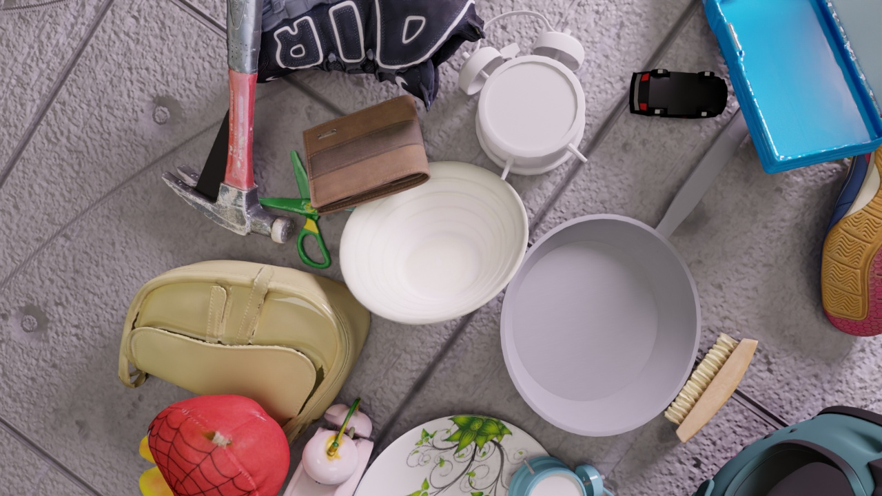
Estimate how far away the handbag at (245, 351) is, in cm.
62.9
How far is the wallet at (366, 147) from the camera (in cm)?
61.8
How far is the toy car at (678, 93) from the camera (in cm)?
59.4
